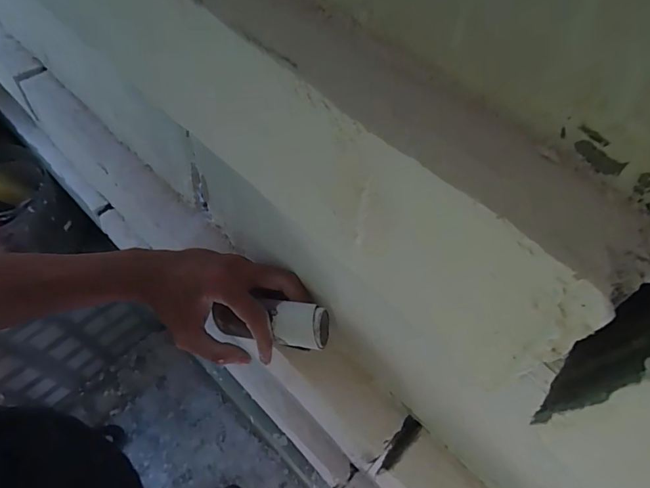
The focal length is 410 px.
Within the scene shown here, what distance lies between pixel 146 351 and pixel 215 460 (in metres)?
0.421

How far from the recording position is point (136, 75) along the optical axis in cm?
23.2

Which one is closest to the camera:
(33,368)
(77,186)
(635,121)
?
(635,121)

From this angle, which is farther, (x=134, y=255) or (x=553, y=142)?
(x=134, y=255)

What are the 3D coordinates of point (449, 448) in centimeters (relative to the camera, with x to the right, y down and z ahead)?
(10.2, 16.7, 33.8)

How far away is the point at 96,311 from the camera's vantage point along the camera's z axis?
45.26 inches

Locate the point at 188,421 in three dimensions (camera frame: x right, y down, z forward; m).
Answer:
(-0.431, 0.563, 1.309)

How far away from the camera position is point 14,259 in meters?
0.358

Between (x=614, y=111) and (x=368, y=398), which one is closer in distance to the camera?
(x=614, y=111)

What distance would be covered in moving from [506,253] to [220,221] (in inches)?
12.73

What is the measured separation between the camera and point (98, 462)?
0.430m

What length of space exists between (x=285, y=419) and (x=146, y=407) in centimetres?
89.0

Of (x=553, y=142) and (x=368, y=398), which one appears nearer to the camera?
(x=553, y=142)

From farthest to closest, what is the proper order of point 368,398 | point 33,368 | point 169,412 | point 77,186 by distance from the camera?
point 169,412
point 33,368
point 77,186
point 368,398

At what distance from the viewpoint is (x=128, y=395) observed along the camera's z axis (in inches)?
51.76

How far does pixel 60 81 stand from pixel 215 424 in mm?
1104

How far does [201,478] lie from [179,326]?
3.663 ft

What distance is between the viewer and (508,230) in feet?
0.373

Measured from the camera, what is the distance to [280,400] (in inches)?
24.25

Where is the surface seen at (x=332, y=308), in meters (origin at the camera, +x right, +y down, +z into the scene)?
(0.006, 0.053, 0.342)

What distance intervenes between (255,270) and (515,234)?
0.265 metres

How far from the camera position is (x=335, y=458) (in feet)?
1.931

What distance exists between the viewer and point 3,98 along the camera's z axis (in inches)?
35.30
